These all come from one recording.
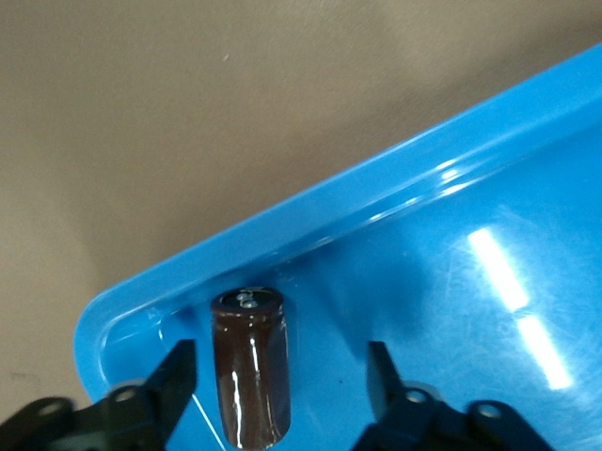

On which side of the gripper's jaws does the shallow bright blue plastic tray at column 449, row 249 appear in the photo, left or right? right
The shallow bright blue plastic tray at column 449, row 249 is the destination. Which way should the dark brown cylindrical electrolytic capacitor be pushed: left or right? right
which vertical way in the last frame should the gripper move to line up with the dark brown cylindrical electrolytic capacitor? up
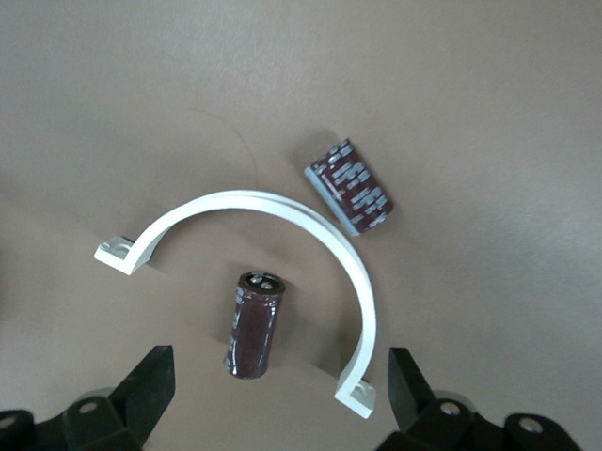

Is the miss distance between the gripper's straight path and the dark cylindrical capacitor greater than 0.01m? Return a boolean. true
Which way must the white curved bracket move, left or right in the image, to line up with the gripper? right
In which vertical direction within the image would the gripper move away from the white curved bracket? down
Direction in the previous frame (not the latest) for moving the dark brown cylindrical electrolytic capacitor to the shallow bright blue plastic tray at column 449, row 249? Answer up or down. up
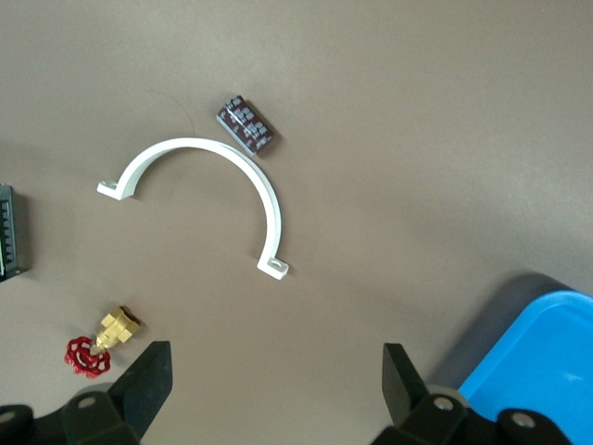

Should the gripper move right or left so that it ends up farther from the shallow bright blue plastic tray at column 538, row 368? left
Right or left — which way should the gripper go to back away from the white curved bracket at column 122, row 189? right
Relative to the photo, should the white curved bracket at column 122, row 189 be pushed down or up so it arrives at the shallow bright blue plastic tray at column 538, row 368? down
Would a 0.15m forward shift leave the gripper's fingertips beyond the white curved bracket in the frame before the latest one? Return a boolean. true
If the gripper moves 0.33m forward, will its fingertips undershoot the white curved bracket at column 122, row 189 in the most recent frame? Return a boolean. false
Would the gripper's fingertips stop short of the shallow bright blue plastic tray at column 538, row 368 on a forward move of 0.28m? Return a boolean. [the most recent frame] false
